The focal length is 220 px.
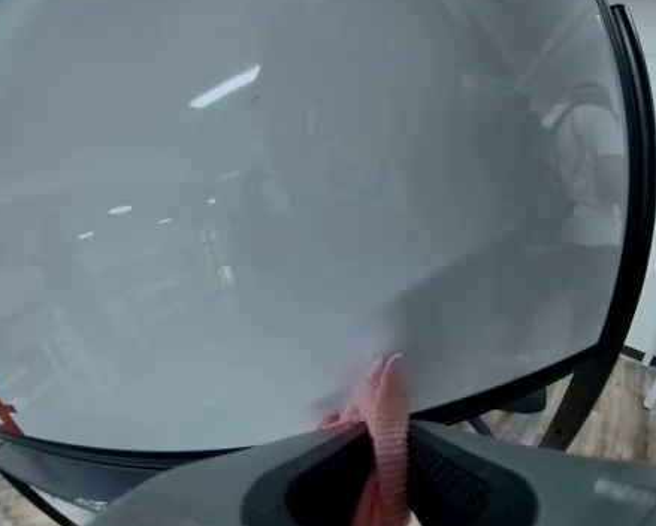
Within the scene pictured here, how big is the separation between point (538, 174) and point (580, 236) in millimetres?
55

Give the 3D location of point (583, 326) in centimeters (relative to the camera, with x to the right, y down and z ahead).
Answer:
(18.0, 3.7, 9.5)

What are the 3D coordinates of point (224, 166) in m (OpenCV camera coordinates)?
(-0.041, -0.039, 0.089)

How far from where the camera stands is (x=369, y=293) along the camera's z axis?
95 mm

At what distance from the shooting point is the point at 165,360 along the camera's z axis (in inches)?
3.85

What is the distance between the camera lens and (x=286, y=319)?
0.10 meters

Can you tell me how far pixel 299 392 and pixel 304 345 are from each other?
0.03 metres

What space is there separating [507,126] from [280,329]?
146 mm

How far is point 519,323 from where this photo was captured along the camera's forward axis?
95 mm

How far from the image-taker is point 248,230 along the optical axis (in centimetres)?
9.1

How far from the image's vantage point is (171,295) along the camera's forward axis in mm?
94

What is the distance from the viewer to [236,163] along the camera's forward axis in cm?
8.9

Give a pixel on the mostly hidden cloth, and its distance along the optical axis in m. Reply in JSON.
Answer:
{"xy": [383, 395], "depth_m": 0.092}

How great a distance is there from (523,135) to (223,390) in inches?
7.79

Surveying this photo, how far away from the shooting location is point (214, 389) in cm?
9.7
